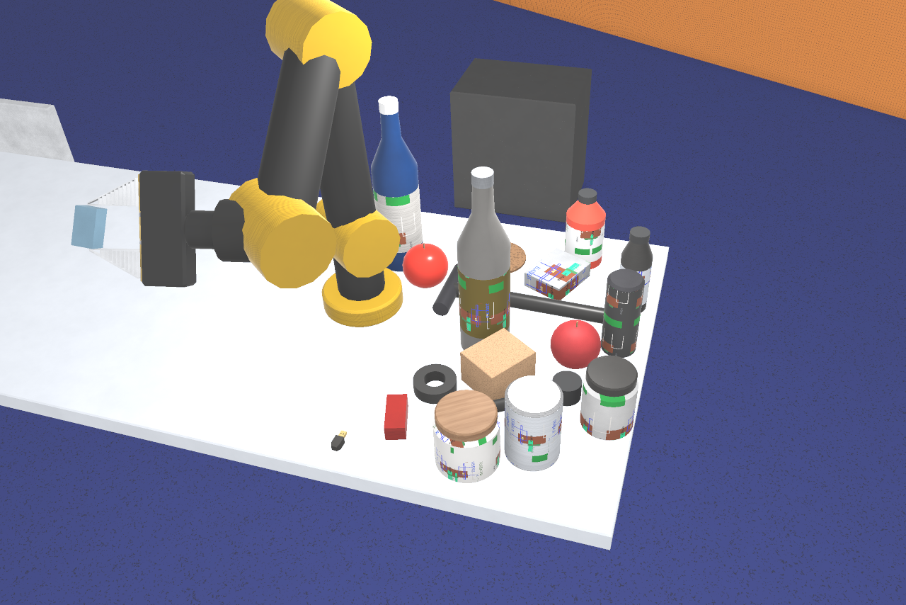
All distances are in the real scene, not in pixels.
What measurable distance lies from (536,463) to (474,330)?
241 millimetres

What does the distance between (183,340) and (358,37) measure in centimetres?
56.7

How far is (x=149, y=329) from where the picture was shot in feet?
4.44

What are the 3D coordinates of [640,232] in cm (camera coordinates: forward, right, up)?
(126.8, 28.3, 10.7)

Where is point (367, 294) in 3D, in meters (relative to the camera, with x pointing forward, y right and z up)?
(1.328, -0.136, 0.013)

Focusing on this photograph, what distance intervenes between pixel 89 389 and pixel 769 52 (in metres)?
3.39

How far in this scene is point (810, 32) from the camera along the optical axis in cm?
355.4

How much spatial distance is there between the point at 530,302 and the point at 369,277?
25.9 centimetres

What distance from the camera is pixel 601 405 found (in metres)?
1.09

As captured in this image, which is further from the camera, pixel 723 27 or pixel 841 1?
pixel 723 27

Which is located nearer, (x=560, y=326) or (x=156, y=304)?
(x=560, y=326)

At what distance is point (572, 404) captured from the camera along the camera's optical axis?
1.19 m

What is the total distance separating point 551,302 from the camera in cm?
133.0

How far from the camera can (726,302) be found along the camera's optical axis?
258.2 cm

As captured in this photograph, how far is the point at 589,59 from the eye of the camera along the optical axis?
404.0 centimetres

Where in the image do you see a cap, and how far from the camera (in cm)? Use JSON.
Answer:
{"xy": [569, 386], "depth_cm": 117.6}

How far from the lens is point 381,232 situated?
4.120 ft

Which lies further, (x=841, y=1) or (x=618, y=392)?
(x=841, y=1)
